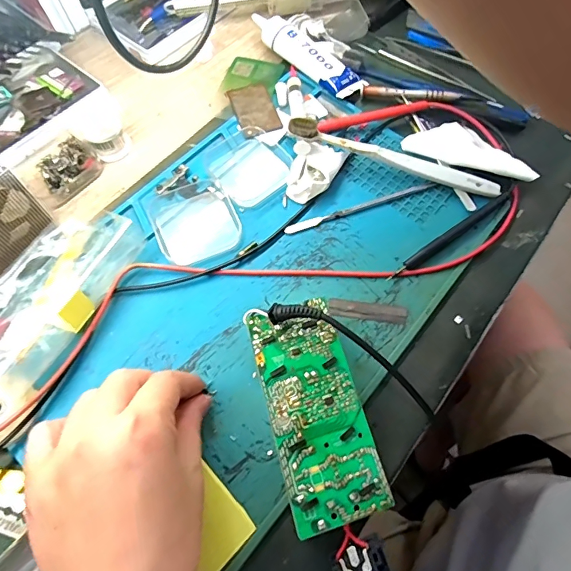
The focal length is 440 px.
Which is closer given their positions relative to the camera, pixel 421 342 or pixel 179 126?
pixel 421 342

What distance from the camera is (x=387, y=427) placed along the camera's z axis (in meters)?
0.296

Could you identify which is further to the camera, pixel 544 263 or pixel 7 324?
pixel 544 263

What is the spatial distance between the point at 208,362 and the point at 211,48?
0.333 m

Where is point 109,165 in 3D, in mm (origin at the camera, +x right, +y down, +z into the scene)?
(-155, -108, 396)

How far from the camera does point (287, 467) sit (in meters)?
0.265

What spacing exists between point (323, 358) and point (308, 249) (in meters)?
0.097

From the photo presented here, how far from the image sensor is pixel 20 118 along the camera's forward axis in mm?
414

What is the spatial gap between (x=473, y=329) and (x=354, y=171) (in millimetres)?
165

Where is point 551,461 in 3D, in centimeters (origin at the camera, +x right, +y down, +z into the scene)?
(30.6, 20.1, 49.7)

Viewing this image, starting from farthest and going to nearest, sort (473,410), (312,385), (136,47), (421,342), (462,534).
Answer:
(473,410), (136,47), (462,534), (421,342), (312,385)

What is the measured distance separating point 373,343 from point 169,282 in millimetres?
160

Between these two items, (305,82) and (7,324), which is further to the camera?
(305,82)

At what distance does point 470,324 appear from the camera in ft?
1.044

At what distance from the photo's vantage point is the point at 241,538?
0.271 metres

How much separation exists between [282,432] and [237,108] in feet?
0.949

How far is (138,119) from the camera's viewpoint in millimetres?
416

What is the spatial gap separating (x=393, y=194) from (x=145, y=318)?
8.71 inches

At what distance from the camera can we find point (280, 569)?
10.61 inches

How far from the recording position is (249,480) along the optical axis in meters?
0.286

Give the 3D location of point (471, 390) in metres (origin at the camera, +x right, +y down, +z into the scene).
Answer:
(0.287, 0.160, 0.669)

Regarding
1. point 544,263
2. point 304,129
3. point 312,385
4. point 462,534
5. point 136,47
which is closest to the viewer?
point 312,385

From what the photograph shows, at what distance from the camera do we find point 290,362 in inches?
11.40
